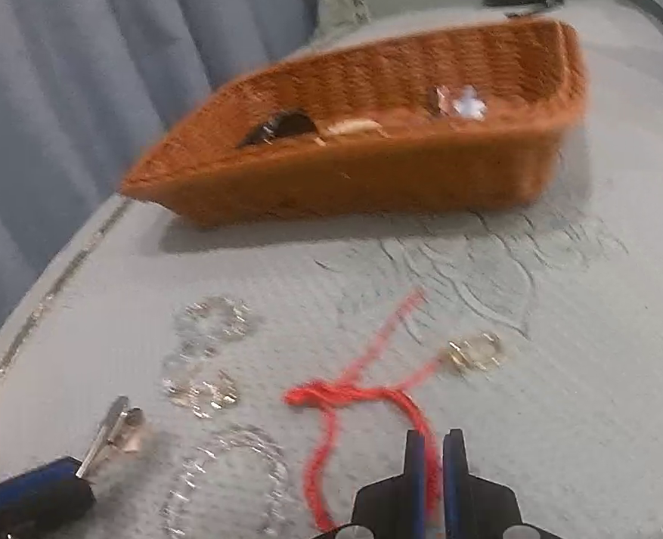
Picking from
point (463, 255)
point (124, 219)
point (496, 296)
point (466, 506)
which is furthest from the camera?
point (124, 219)

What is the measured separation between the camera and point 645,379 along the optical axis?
0.429 ft

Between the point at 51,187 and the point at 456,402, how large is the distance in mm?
648

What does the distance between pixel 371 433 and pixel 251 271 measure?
13.5 centimetres

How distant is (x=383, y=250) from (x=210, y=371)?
10.2 cm

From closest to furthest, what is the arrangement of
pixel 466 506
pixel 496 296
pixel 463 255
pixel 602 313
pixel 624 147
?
pixel 466 506
pixel 602 313
pixel 496 296
pixel 463 255
pixel 624 147

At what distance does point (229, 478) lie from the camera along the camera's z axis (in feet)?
0.530

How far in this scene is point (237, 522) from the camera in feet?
0.479

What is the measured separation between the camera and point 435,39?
318 mm

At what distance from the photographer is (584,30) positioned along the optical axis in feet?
1.646

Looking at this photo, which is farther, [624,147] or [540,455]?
[624,147]

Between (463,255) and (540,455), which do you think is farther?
(463,255)

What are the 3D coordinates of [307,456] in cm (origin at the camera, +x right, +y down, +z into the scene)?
(-1.0, 6.5, 15.6)

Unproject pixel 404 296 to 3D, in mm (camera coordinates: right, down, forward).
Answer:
(32, 12, 201)

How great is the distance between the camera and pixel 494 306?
179 mm

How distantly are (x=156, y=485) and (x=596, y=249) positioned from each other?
219mm

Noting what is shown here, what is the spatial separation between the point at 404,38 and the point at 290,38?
861 mm

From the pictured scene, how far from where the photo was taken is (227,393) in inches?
7.69

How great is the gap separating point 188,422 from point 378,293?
4.04 inches

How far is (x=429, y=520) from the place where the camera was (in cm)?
12.3

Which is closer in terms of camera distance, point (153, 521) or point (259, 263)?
point (153, 521)

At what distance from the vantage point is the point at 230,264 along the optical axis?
27.6 centimetres

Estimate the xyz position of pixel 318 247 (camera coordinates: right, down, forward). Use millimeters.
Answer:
(-7, -12, 254)
